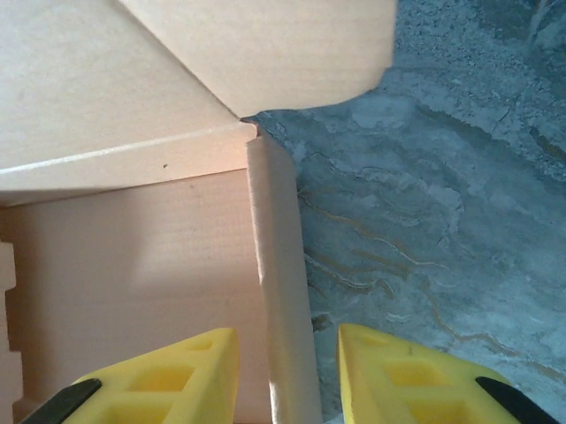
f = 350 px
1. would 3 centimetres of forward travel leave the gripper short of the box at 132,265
yes
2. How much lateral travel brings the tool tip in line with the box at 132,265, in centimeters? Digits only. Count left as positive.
6.6
